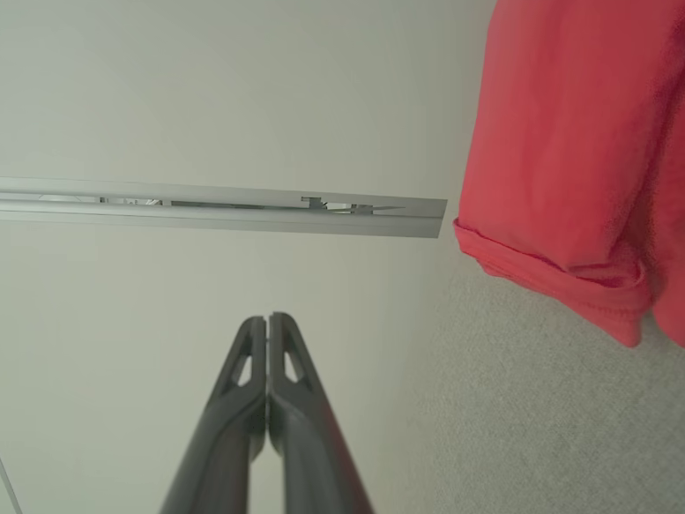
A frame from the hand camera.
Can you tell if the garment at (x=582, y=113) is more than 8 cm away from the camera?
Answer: Yes
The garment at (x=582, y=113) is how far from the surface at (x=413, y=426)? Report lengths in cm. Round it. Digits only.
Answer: 39
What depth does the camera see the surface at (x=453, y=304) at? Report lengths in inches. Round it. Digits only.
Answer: 16
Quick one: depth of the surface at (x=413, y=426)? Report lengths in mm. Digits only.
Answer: 495
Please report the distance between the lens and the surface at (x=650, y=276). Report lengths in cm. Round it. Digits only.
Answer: 18
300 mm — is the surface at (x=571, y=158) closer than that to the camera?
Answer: Yes
